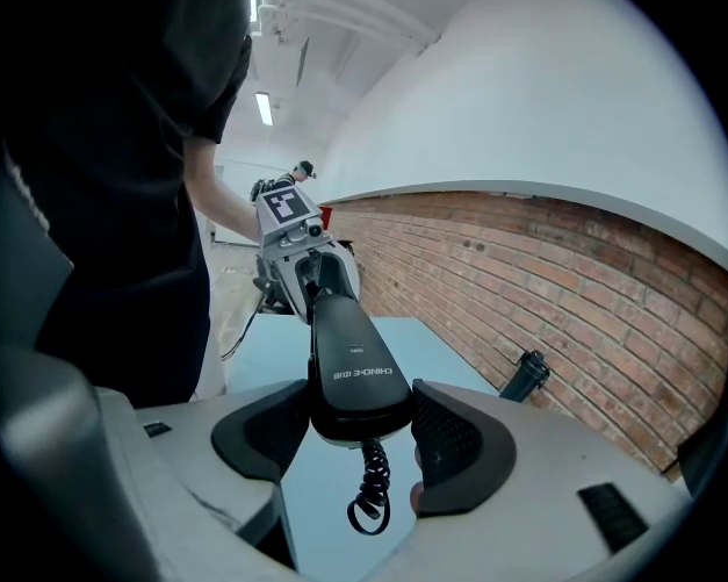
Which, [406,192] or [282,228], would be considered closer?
[282,228]

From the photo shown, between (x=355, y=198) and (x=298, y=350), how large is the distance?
1.661 meters

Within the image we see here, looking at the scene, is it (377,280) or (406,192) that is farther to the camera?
(377,280)

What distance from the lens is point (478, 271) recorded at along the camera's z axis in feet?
2.023

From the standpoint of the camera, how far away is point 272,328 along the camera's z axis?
1.773 ft

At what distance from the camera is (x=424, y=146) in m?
0.735

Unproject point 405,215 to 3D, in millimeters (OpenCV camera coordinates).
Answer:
(267, -485, 1062)

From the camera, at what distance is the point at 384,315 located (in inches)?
46.14

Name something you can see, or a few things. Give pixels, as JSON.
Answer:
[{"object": "short coiled cord", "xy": [366, 494]}]

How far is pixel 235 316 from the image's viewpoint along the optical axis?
1.613m

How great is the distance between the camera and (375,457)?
8.4 cm

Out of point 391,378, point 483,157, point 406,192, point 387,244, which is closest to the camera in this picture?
point 391,378

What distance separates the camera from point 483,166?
1.531 ft

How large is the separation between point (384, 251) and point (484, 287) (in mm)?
783

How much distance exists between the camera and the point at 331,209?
7.080 feet

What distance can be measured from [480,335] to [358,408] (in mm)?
675

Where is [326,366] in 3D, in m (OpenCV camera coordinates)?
(-0.024, 0.049, 0.106)

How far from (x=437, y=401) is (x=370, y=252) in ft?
4.673
